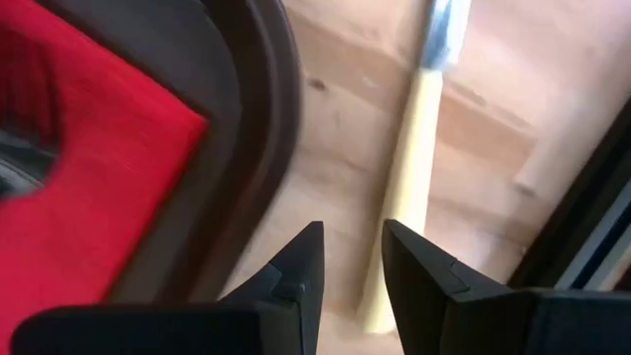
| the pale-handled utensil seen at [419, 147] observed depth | 13.2 centimeters |
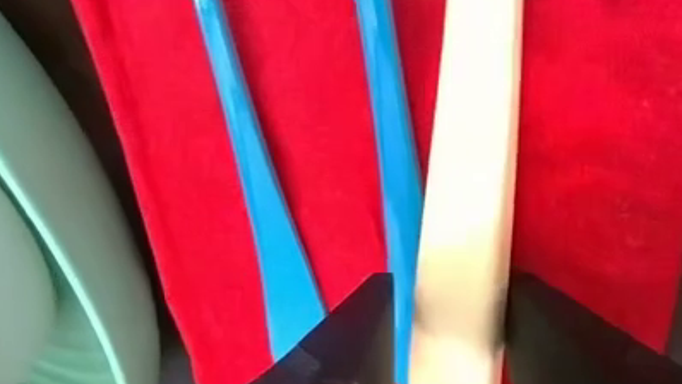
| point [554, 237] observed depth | 10.0 centimeters |
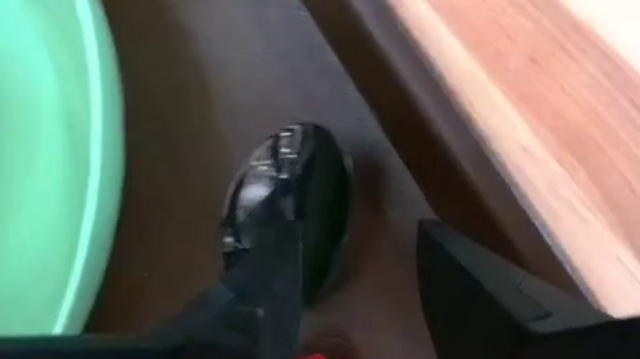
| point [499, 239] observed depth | 11.5 centimeters |
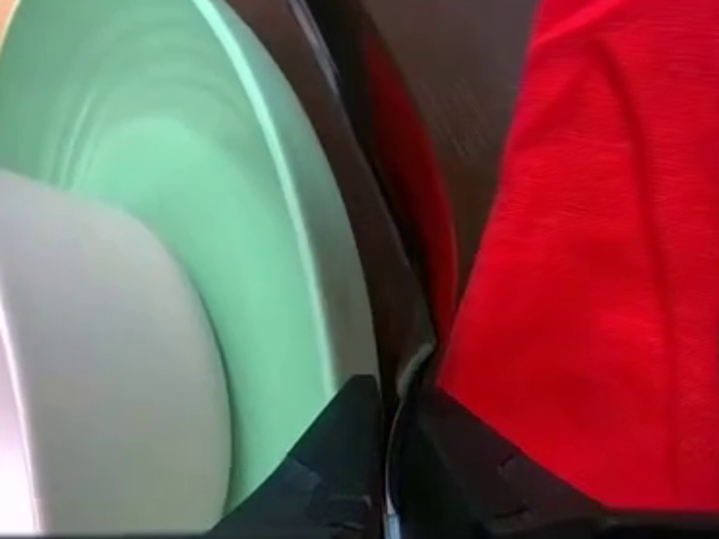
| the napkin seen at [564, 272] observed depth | 11.9 centimeters |
